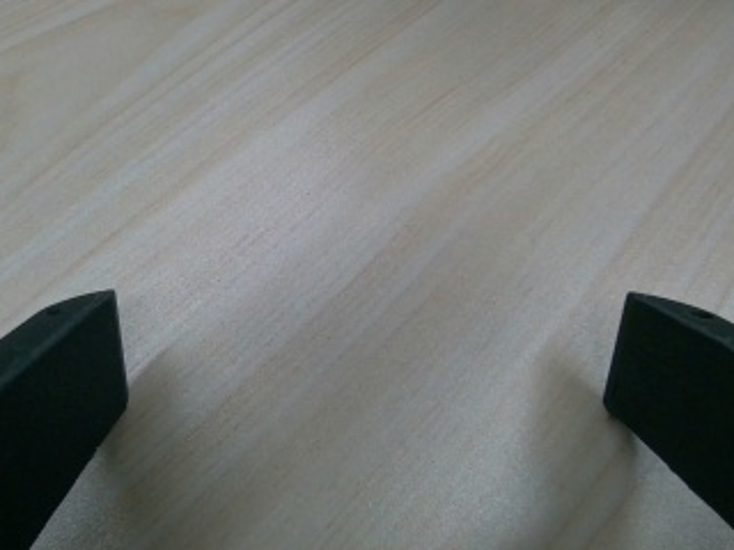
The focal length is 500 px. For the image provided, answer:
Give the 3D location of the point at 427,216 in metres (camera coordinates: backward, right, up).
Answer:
(-0.119, 0.014, 0.014)

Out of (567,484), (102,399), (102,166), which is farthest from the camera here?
(102,166)

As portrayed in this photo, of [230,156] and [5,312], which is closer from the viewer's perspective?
[5,312]

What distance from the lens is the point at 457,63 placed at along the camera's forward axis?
14.3 cm

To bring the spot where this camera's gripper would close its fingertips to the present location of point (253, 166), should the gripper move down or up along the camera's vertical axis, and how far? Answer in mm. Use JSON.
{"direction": "up", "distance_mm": 34}

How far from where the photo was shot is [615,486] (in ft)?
0.32

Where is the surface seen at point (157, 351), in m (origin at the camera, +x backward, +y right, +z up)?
(-0.099, -0.043, -0.016)

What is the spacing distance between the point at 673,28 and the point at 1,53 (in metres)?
0.20

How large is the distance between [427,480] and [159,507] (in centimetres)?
4.9

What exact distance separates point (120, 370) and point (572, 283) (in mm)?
94

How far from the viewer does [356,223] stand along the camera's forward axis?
0.12 metres

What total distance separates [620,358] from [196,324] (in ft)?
0.26

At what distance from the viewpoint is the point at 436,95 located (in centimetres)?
13.6

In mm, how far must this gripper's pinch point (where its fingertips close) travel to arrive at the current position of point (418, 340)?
16

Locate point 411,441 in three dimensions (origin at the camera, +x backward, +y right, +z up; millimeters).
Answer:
(-96, 8, -32)

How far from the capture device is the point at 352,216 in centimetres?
11.7

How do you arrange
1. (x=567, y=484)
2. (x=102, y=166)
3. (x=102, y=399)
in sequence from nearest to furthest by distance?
(x=102, y=399), (x=567, y=484), (x=102, y=166)

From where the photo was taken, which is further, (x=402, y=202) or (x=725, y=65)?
(x=725, y=65)

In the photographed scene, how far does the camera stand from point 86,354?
0.231 ft

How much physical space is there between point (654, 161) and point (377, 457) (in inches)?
4.01

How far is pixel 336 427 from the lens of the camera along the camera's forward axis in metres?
0.10

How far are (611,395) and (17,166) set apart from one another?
0.14 metres

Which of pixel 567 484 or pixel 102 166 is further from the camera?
pixel 102 166

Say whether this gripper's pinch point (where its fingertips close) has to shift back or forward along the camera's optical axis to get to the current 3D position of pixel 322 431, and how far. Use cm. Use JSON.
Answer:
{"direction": "back", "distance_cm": 1.9}

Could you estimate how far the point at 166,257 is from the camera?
0.11 meters

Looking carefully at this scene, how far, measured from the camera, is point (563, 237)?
120 mm

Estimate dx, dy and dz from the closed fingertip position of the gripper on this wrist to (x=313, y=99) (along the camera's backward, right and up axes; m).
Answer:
(-0.018, -0.014, 0.054)
